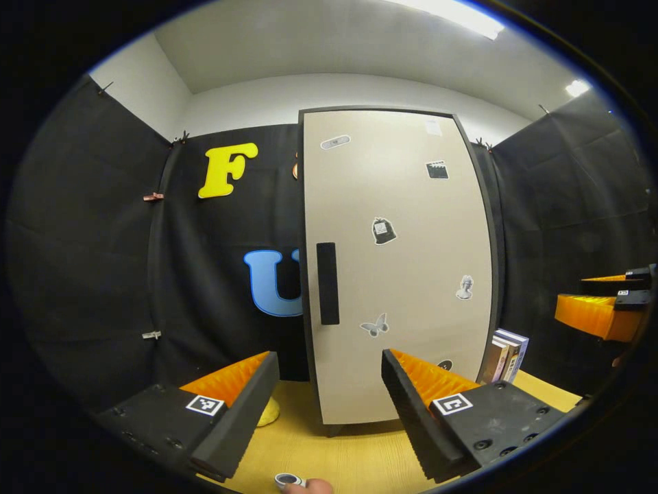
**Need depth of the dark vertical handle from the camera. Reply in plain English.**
I'd estimate 35.5 centimeters.

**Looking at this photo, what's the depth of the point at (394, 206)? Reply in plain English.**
I'd say 36.1 centimeters.

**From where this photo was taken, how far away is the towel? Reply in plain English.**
No towel in view, so I can't say.

